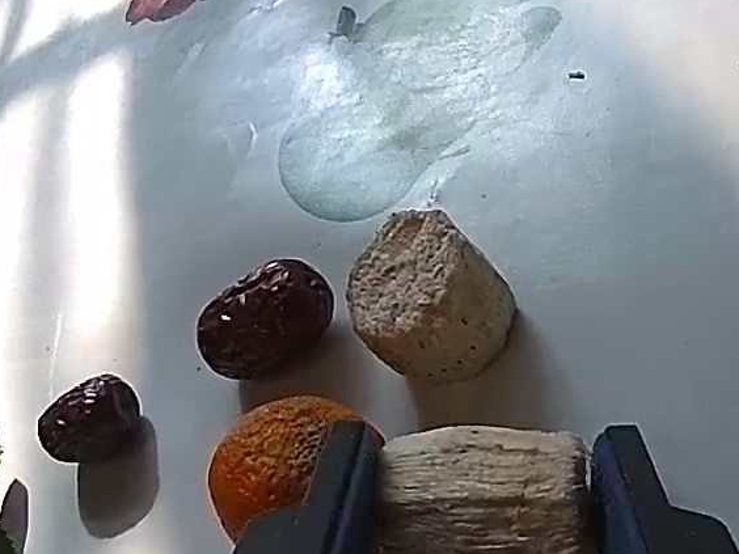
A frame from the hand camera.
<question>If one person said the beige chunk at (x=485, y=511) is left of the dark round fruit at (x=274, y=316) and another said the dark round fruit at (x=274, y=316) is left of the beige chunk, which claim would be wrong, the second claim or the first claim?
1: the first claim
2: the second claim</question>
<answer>1</answer>
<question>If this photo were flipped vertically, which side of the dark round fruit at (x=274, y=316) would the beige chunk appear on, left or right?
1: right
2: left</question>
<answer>1</answer>
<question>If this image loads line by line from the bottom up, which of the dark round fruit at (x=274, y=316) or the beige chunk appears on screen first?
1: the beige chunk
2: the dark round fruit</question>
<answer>1</answer>
